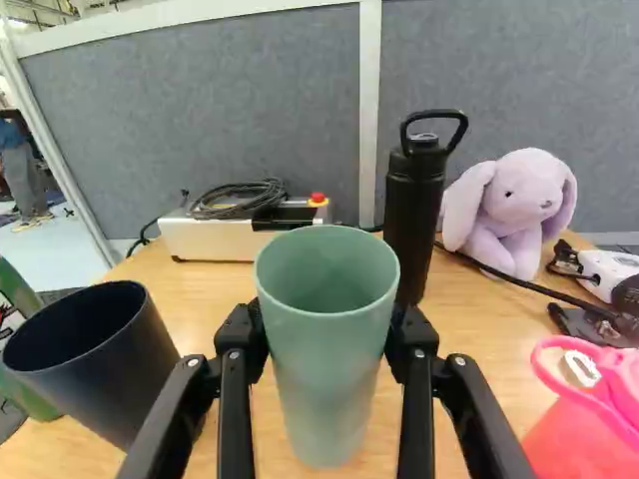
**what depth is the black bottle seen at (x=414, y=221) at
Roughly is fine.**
29 centimeters.

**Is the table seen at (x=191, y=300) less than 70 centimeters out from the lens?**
Yes.

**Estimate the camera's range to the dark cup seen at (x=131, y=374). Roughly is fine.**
16 centimeters.

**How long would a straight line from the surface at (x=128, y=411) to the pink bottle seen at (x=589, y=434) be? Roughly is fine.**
28 centimeters.

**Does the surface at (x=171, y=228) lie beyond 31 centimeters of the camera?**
Yes.

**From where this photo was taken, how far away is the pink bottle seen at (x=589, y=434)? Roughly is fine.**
11 centimeters.

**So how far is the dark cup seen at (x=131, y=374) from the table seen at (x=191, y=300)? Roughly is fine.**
26 centimeters.

